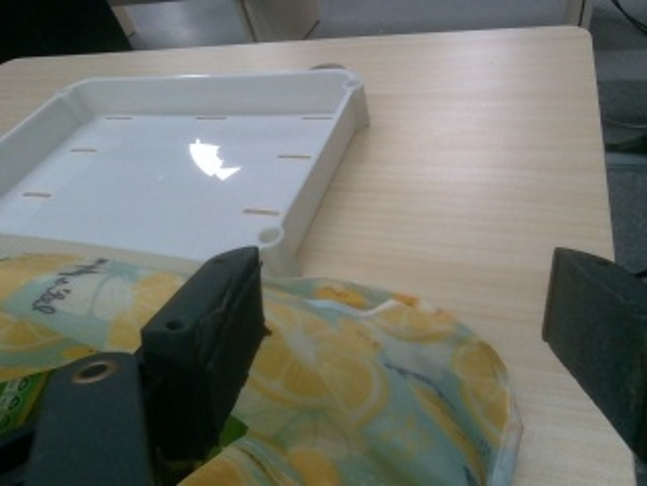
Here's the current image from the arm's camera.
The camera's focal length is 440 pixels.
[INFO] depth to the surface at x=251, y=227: 315 millimetres
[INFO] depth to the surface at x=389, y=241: 277 millimetres
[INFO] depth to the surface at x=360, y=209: 303 millimetres
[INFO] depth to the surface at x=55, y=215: 382 millimetres
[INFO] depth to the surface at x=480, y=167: 303 millimetres
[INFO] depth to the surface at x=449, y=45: 430 millimetres
